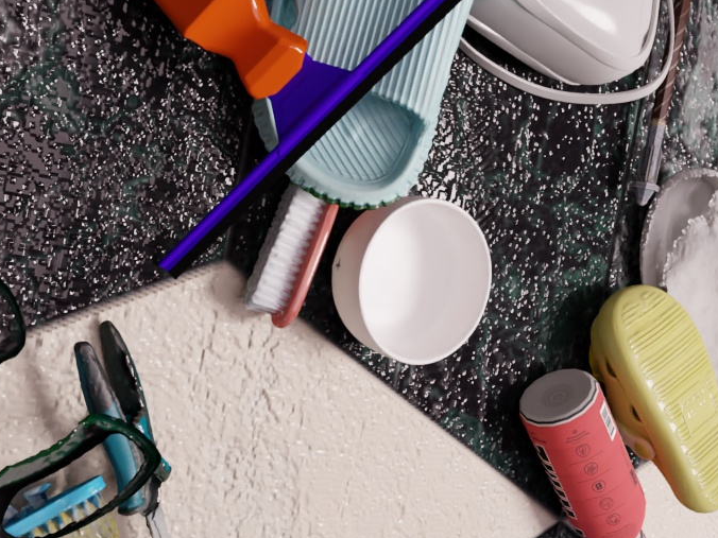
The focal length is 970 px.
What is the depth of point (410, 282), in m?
0.589
